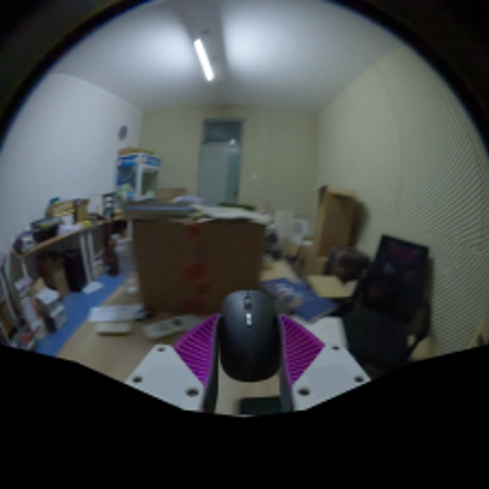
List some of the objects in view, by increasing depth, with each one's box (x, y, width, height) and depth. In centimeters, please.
1. white power strip: [96, 323, 37, 11], 40.2 cm
2. white power strip: [142, 317, 61, 24], 49.8 cm
3. large cardboard box: [133, 218, 133, 96], 53.6 cm
4. blue book: [262, 279, 76, 42], 67.5 cm
5. wooden desk: [13, 216, 111, 68], 173.7 cm
6. large cardboard box: [312, 186, 44, 69], 189.9 cm
7. large cardboard box: [295, 242, 32, 37], 246.0 cm
8. blue and white cabinet: [116, 153, 46, 48], 273.7 cm
9. white door: [196, 142, 33, 63], 348.5 cm

